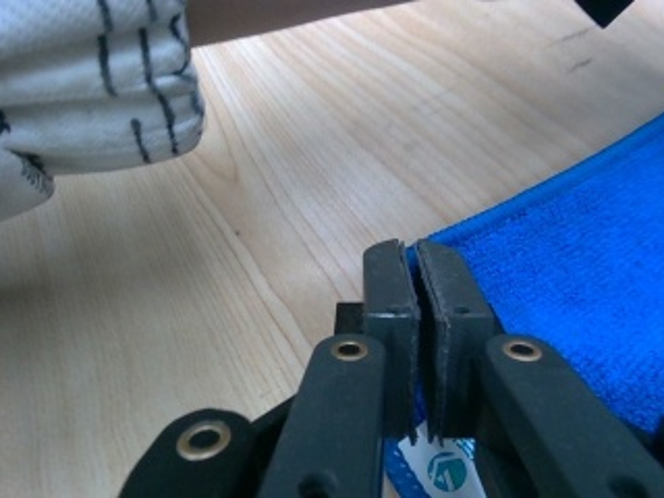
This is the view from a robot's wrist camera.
How far away does the surface at (3,293) sit from the point where this was shot, in inches? Leave out the unit.
7.0
depth from camera for the surface at (399,54)
[inches] Leave out the unit.
9.2
am i right that the surface at (625,102) is further from camera than the surface at (293,40)
Return a boolean.
false
Tell me the distance from the viewpoint to the surface at (496,131). [inches] Leave out the unit.
7.6
So how far away from us is the surface at (316,218) in this picture, in inches? Leave out the unit.
7.0
What's the z-distance of the surface at (436,204) from the camera, in inches? Leave out the unit.
6.8
